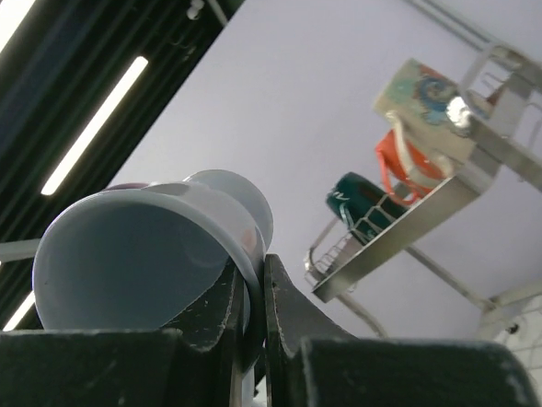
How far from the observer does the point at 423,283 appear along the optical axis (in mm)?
821

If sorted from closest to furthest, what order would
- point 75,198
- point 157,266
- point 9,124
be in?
point 157,266 < point 9,124 < point 75,198

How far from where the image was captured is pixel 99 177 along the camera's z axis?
2.873m

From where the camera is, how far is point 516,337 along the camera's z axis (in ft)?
2.071

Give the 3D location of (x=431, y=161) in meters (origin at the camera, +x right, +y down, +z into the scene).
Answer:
(0.186, -0.048, 0.420)

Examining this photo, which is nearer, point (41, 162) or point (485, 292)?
point (485, 292)

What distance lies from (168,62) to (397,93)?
2.605 m

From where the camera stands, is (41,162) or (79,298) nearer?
(79,298)

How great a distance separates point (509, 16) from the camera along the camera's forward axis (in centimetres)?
70.4

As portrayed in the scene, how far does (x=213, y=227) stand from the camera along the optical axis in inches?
4.40

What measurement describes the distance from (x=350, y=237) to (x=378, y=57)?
0.517 meters

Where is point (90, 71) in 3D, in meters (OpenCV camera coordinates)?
(-1.123, -0.822, 2.226)

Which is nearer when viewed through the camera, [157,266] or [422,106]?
[157,266]

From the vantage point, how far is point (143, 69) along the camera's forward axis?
2.495 metres

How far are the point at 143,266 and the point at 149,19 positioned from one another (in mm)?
2551

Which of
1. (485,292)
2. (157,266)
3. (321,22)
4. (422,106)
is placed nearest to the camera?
(157,266)

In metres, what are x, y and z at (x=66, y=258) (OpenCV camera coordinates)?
(-0.078, 0.021, 0.136)

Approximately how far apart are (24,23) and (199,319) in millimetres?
2150

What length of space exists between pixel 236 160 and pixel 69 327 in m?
0.788

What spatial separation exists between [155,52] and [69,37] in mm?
663

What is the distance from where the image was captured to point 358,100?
0.851 m

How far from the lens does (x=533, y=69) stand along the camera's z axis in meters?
0.434

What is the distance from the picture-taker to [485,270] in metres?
0.801
